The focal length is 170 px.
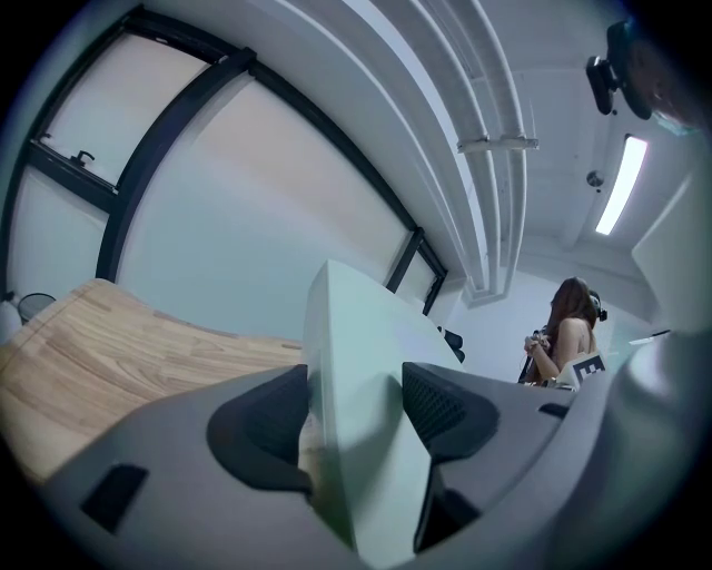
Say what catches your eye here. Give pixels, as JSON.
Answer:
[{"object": "folder", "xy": [353, 389]}]

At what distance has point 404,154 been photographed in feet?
2.391

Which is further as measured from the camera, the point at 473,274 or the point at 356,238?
the point at 473,274

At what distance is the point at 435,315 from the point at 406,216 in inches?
48.31

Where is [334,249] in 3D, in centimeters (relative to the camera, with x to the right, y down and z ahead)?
(-14.0, -21.8, 100.6)

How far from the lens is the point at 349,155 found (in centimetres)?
83.9

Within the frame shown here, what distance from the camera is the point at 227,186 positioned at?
56.4 cm

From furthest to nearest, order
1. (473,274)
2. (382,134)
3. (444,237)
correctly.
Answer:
(473,274) > (444,237) > (382,134)

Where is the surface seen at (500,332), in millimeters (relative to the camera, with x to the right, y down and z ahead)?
(2143, 703, 2028)

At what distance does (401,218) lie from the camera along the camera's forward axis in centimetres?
128.1

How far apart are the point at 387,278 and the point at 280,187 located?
103.0 centimetres

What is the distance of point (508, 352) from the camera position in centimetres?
185.1

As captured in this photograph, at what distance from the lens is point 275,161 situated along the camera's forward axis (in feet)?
2.133

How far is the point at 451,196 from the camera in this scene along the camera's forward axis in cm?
108.7

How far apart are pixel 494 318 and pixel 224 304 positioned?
3157mm

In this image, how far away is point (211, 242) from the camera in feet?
1.949

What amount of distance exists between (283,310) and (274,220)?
19.12 inches

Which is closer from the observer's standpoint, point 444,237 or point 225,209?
point 225,209
